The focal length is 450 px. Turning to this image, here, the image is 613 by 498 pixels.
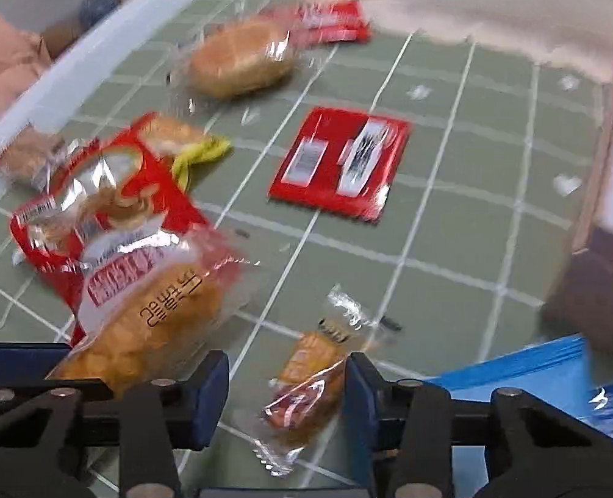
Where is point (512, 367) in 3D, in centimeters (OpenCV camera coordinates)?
(7.4, 4.2, 14.7)

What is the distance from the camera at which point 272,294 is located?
211 millimetres

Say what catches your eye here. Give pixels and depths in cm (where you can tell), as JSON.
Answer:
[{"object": "blue packet", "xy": [524, 380]}, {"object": "small orange wrapped snack", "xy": [307, 380], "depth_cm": 17.4}]

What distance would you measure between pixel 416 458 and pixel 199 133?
0.243 m

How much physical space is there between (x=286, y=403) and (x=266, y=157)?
14.6 centimetres

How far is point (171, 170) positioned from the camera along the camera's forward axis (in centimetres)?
24.5

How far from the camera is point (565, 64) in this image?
0.274 metres

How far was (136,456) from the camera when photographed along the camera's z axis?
0.064 m

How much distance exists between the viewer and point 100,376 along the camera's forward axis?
161mm

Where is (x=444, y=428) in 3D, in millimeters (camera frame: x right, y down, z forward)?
(25, 32, 75)

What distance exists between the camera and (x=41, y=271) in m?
0.222

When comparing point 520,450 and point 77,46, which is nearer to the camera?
point 520,450

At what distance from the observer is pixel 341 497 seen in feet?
0.186

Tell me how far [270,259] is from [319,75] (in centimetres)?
15.1

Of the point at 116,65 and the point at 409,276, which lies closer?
the point at 409,276

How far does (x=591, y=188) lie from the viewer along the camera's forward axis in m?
0.167

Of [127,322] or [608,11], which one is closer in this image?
[127,322]

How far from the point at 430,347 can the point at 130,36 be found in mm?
402
